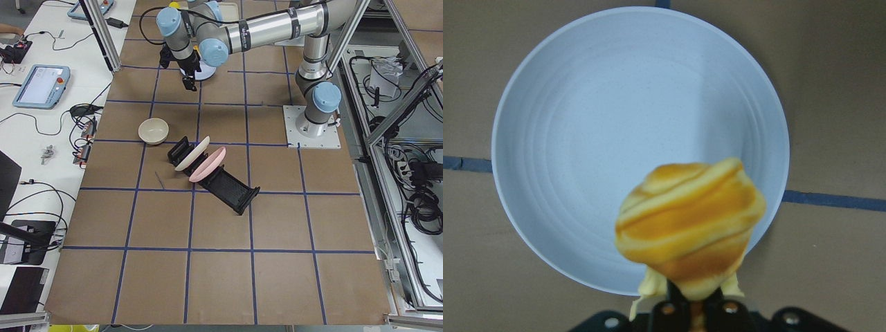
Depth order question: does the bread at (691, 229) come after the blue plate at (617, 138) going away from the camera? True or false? false
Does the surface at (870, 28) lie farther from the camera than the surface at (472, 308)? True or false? false
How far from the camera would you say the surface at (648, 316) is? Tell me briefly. Close to 0.109 m.
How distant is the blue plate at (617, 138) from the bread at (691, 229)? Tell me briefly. Roughly 0.132 m in a straight line.
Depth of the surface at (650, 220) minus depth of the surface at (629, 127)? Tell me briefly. -0.114 m.
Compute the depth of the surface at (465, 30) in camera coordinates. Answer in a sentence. It's roughly 0.214 m from the lens.
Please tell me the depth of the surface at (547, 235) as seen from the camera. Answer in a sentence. It's 0.231 m away.
